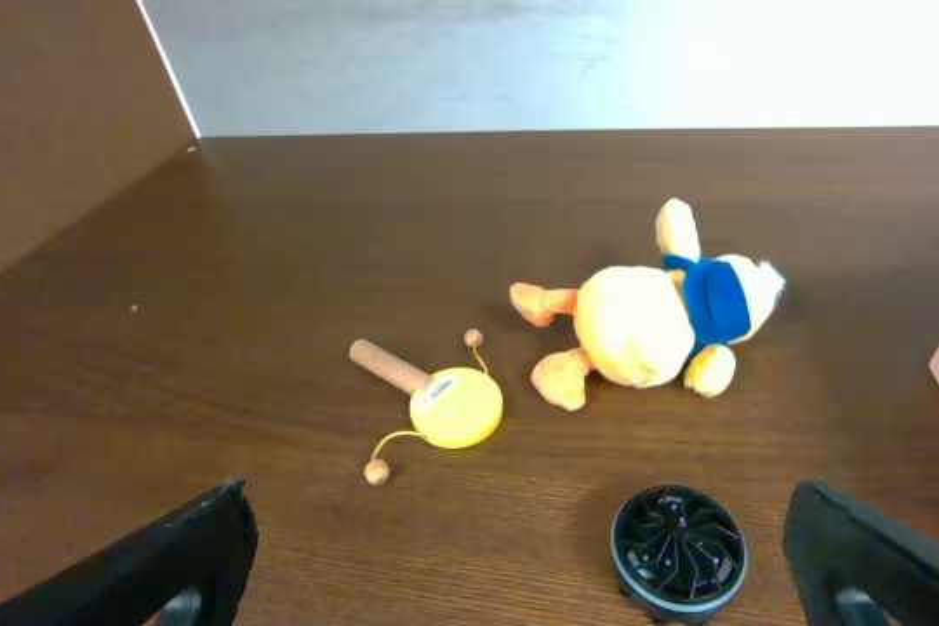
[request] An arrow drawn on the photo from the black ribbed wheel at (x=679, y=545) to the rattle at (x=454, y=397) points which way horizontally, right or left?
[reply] left
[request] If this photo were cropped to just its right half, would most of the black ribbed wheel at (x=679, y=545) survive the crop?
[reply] yes
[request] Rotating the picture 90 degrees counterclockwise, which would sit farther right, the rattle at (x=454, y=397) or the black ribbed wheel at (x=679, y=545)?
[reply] the black ribbed wheel
